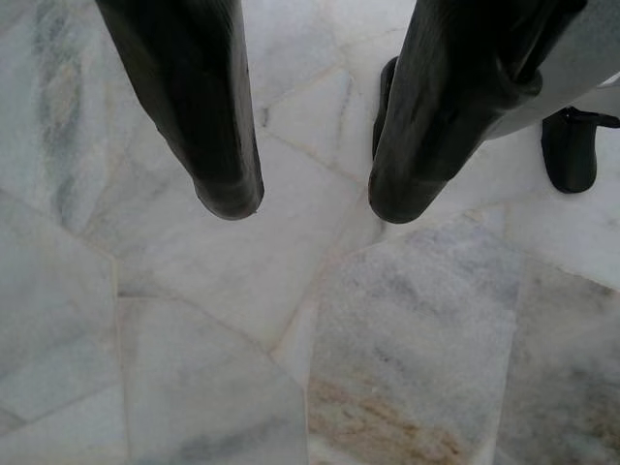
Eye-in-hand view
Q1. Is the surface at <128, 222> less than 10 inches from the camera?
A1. No.

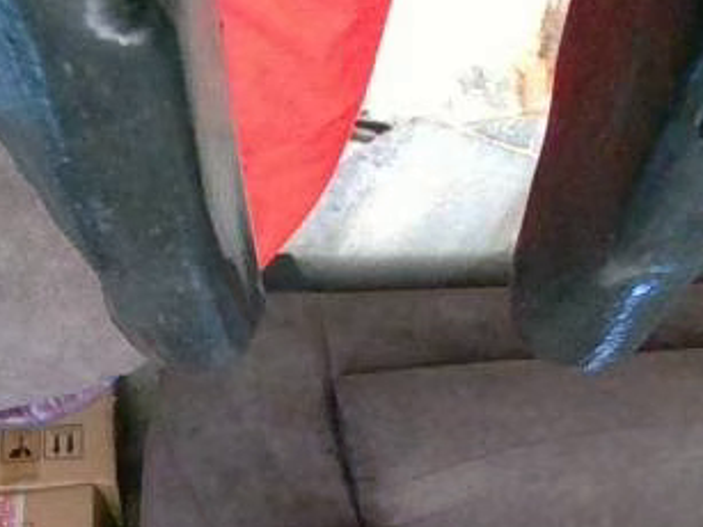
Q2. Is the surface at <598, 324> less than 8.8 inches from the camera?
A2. Yes.

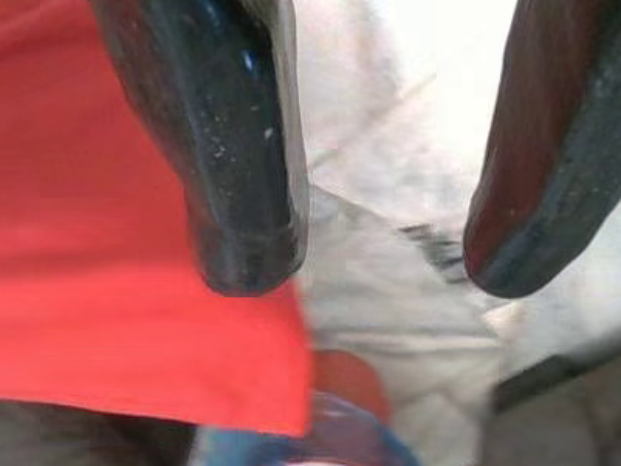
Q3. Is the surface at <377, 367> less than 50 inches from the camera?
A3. Yes.

